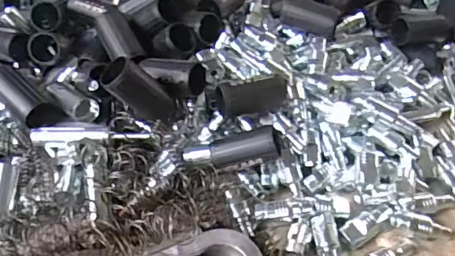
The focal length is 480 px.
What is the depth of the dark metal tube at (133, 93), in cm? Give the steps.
Edges: (107, 64), (172, 117)
Physical span ≈ 7.7 cm
Span in pixels = √((172 - 107)² + (117 - 64)²) = 84 px
Distance = focal length × physical span / span in pixels = 480 × 7.7 / 84 = 44.0 cm
